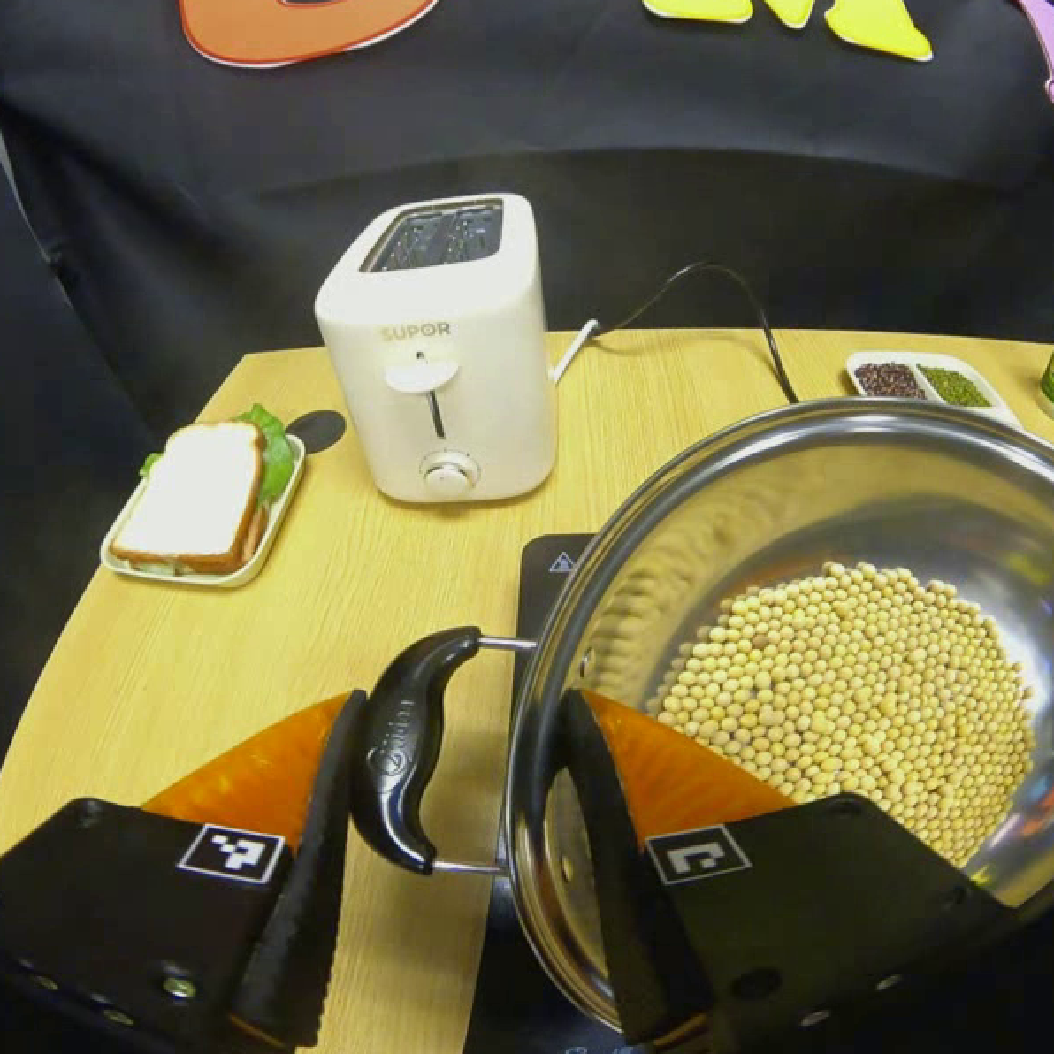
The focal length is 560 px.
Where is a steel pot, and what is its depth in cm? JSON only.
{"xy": [858, 522], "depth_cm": 19.7}
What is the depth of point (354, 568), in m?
0.31
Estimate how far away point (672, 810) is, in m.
0.08
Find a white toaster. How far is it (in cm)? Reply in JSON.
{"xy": [437, 345], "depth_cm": 26.4}
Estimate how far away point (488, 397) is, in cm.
28.8
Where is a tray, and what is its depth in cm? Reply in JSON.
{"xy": [243, 572], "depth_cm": 28.8}
